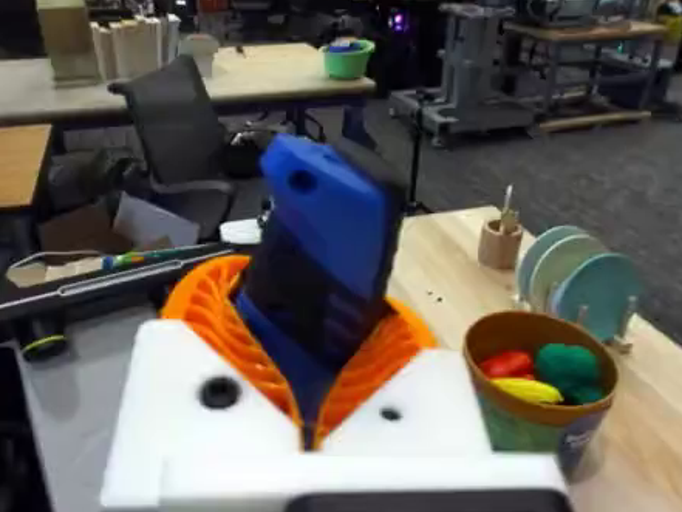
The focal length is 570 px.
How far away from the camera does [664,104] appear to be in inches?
183.73

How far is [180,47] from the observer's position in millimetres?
2188

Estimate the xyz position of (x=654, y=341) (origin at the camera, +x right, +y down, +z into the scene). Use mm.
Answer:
(383, 104, 726)

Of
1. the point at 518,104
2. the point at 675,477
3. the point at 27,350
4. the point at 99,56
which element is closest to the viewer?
the point at 27,350

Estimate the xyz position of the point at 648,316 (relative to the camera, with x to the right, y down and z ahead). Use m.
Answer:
(1.203, 0.236, 2.325)

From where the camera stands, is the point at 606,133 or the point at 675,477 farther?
the point at 606,133

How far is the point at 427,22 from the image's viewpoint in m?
4.72

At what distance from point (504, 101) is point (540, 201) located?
1.33 m

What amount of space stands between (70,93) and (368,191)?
216.7 centimetres

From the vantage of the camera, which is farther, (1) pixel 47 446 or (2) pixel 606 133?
(2) pixel 606 133

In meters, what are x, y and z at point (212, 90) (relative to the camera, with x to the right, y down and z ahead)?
(-0.470, -0.605, 2.025)

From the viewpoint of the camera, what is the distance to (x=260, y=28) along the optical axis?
5.08 meters

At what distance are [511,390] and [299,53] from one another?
234.0 centimetres

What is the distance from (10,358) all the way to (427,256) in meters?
0.70

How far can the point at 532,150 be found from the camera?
3.96 metres

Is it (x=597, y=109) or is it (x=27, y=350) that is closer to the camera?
(x=27, y=350)

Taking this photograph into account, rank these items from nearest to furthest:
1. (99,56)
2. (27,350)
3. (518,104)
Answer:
(27,350) < (99,56) < (518,104)

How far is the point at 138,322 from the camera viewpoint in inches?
10.89

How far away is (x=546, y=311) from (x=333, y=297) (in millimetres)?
605

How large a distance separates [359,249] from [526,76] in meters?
5.28

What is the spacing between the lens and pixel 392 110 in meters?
4.63

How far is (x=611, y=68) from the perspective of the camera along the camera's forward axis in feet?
15.50

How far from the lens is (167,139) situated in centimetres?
159.9
